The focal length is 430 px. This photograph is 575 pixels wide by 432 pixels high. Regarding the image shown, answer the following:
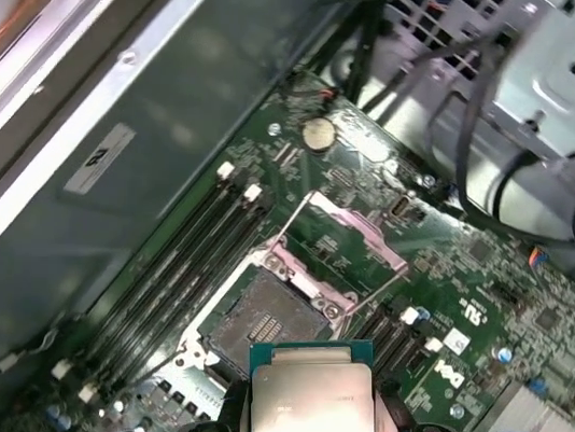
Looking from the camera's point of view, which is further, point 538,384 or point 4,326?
point 538,384

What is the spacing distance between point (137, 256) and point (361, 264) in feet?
0.45

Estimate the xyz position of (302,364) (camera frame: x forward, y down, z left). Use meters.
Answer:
(0.152, 0.053, -0.005)

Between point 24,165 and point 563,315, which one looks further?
point 563,315

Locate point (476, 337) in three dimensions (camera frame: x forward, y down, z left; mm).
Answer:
(258, 75, -116)

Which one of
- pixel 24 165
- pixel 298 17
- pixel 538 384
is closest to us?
pixel 24 165

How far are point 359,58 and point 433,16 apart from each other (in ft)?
0.17

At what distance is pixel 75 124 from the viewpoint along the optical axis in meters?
0.11

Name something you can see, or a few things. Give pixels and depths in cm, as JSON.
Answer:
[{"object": "cpu", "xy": [311, 416], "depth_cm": 14.7}, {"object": "motherboard", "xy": [462, 275], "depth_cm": 26.1}]

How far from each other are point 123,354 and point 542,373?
25.6cm

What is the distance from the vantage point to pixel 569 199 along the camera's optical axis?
0.28 m

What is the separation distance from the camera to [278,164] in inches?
10.50

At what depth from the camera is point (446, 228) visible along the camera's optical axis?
0.26 meters

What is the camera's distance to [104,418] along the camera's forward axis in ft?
0.83

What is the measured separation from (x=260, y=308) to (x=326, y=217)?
69mm

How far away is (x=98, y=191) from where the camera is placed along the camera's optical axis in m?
0.17

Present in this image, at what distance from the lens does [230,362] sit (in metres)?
0.25

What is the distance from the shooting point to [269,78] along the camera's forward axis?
25.9 cm
